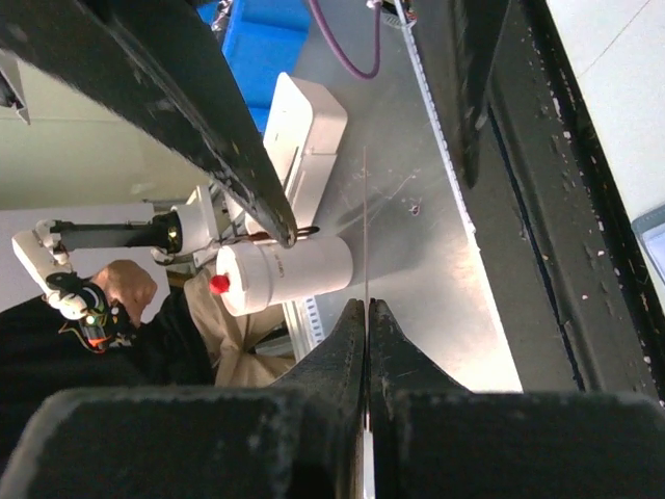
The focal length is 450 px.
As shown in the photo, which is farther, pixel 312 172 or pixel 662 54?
pixel 312 172

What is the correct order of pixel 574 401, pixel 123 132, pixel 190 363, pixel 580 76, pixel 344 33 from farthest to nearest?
pixel 123 132 > pixel 190 363 > pixel 344 33 > pixel 580 76 > pixel 574 401

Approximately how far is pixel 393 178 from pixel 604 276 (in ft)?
0.84

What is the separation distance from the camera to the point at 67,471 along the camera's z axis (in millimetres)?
32

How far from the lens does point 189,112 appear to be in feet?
0.34

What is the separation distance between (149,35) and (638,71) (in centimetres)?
32.7

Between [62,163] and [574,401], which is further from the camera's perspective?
[62,163]

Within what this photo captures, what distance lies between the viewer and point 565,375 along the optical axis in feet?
1.18

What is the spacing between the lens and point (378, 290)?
22.48 inches

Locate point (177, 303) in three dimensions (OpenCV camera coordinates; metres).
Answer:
(-0.374, 0.130, 1.116)

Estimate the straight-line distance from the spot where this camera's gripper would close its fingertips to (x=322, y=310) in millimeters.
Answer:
557

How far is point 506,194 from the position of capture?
0.39 m

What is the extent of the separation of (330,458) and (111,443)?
23 millimetres

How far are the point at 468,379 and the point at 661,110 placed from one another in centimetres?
30.2

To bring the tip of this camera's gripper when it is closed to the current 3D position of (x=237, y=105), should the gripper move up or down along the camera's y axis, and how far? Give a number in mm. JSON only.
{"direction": "up", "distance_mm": 59}

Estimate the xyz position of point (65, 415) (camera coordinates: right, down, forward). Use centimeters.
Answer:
(-2.0, 1.2, 3.5)

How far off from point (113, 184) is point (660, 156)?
189.1 cm

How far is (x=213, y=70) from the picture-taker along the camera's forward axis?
0.12m

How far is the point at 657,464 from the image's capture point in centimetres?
2.9

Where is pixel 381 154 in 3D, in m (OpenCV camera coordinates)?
(0.059, -0.113, 0.529)

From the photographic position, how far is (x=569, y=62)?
330mm

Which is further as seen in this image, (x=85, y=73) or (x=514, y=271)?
(x=514, y=271)

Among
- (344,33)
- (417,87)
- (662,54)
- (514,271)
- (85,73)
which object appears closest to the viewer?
(85,73)

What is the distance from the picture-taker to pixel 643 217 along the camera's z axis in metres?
0.29

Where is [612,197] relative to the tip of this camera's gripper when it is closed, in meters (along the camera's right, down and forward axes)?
(0.199, -0.058, 0.170)

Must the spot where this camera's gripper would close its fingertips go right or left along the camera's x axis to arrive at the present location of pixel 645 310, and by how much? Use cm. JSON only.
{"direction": "right", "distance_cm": 21.6}

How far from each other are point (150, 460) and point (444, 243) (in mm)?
450
